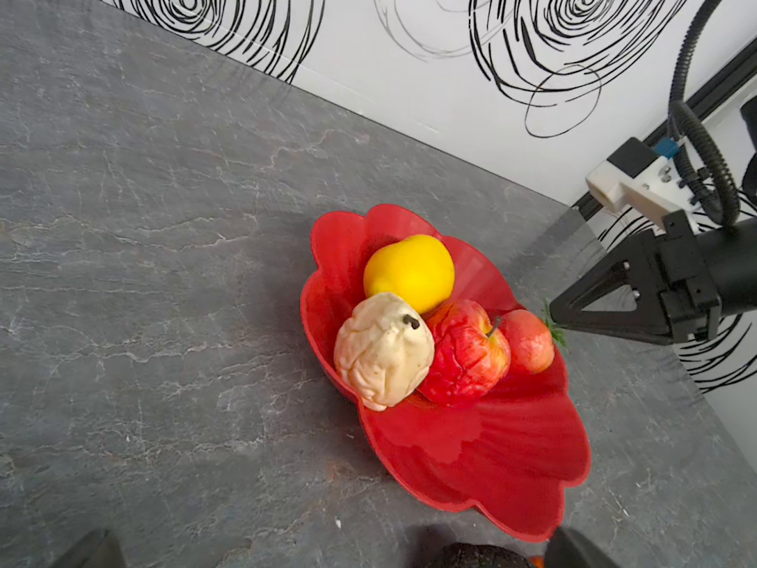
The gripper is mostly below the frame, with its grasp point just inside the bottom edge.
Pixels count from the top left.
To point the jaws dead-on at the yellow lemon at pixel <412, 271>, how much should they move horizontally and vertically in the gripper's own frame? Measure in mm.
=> In the gripper's own frame, pointing the fingers straight at the yellow lemon at pixel <412, 271> calls for a shift of 60 millimetres to the right and 60 millimetres down.
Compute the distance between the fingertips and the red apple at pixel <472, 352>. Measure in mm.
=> About 242 millimetres from the red apple at pixel <472, 352>.
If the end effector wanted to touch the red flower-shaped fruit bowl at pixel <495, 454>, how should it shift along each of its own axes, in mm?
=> In the gripper's frame, the offset from the fingertips to the red flower-shaped fruit bowl at pixel <495, 454> is 125 millimetres to the right, 180 millimetres down and 200 millimetres forward.
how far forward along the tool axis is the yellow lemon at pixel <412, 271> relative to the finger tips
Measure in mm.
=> That'd be 250 millimetres.
